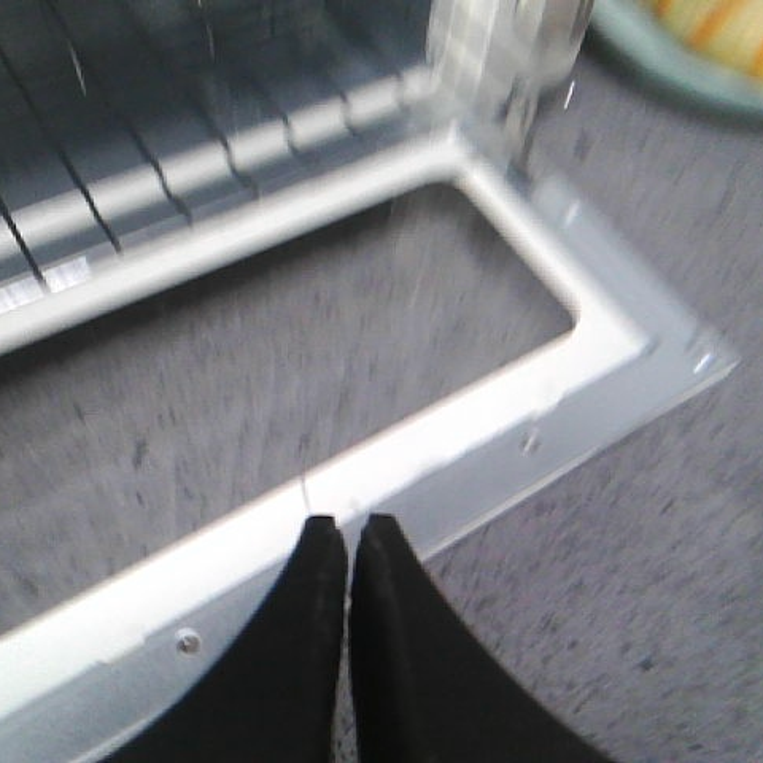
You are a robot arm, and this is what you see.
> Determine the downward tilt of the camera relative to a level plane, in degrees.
56
